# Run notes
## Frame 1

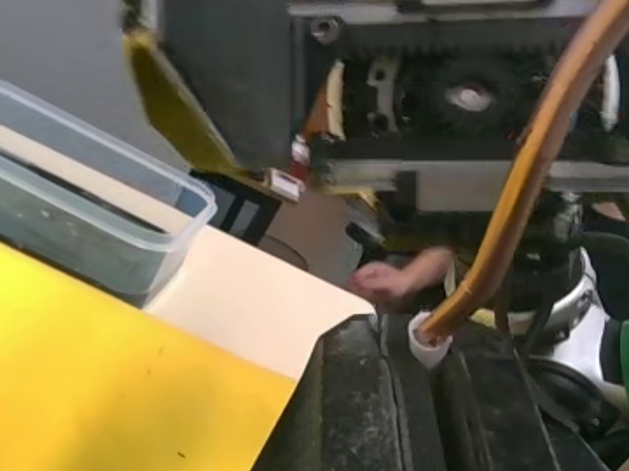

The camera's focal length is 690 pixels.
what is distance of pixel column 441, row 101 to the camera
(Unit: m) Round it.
Around 0.13 m
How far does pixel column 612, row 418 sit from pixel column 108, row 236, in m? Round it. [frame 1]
Around 0.30 m
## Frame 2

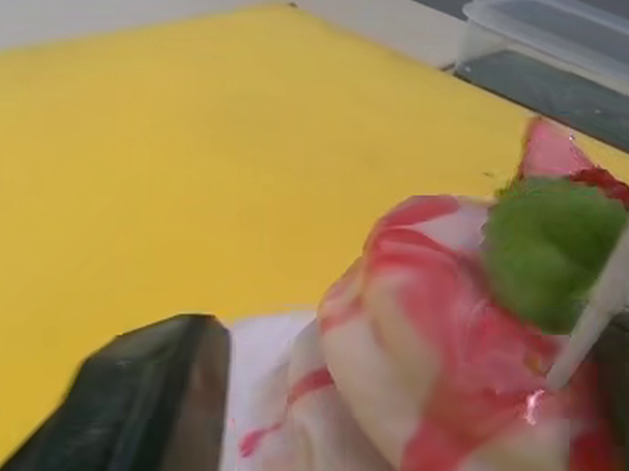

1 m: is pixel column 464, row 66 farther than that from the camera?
No
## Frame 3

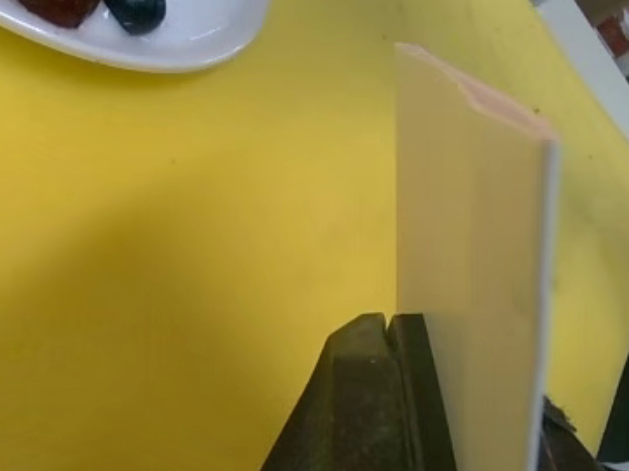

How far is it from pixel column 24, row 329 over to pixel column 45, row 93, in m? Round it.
Around 0.05 m
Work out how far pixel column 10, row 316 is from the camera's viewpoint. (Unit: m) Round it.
Around 0.11 m
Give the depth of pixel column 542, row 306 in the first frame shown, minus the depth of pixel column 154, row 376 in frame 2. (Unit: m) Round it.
0.16 m
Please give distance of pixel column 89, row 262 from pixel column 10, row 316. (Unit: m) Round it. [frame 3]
Around 0.02 m
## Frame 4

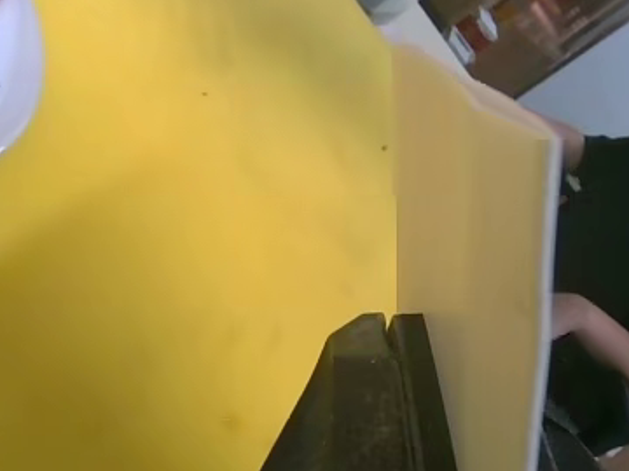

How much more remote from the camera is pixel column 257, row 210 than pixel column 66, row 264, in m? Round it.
Around 0.07 m
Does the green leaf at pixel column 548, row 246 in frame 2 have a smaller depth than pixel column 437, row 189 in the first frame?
Yes
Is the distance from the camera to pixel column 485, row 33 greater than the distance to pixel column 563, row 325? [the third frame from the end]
Yes
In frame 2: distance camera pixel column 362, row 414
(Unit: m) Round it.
Around 0.10 m
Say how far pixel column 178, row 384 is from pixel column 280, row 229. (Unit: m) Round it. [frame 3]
Around 0.05 m
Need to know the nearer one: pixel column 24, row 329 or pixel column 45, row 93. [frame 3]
Pixel column 24, row 329
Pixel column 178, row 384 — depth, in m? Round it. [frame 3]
Around 0.12 m
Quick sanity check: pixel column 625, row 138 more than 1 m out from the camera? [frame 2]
No
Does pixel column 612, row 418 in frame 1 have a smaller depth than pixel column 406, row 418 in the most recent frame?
No
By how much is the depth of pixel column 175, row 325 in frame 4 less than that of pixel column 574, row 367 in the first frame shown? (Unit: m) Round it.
0.13 m
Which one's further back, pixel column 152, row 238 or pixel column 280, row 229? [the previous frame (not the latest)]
Pixel column 280, row 229
